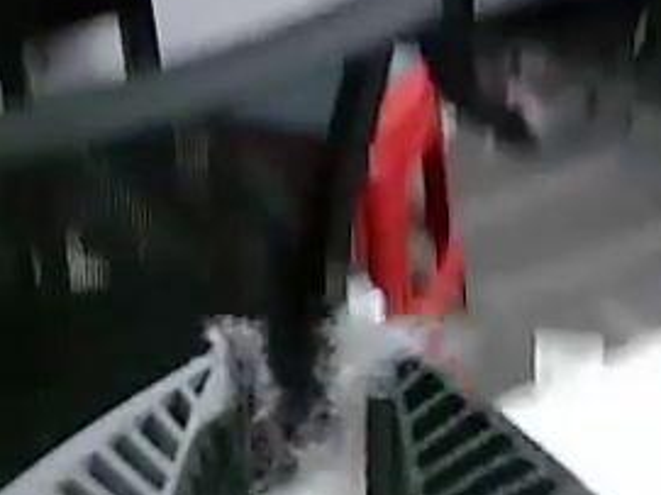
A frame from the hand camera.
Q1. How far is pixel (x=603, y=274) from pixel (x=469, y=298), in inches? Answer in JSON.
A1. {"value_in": 9.4}

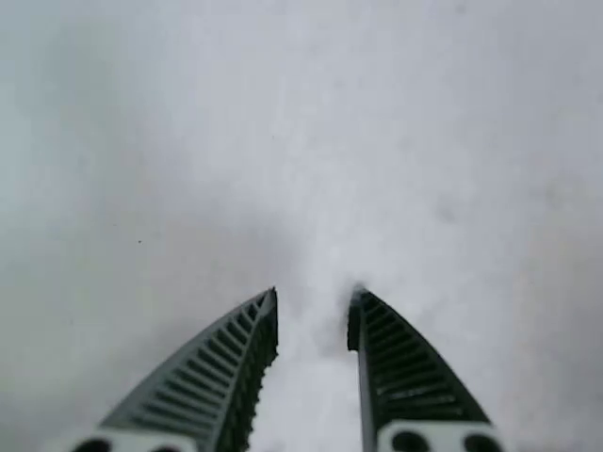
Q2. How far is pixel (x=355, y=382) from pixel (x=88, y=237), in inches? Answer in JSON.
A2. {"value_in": 4.6}

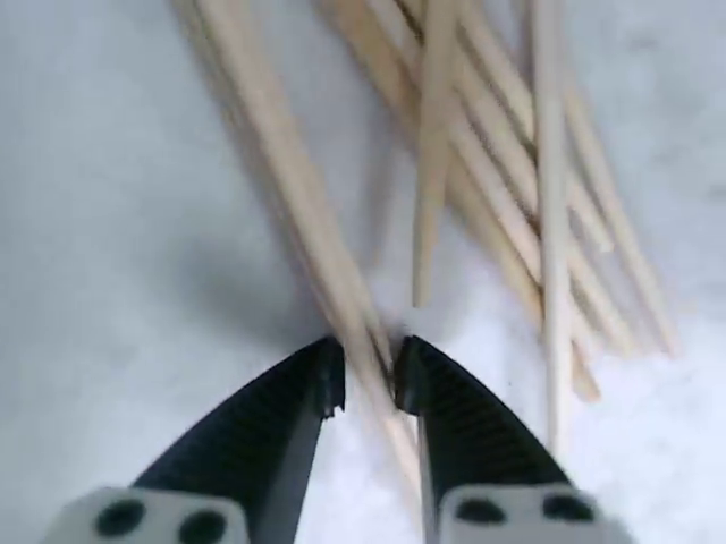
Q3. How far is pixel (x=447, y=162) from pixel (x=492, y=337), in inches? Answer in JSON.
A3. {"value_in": 1.9}

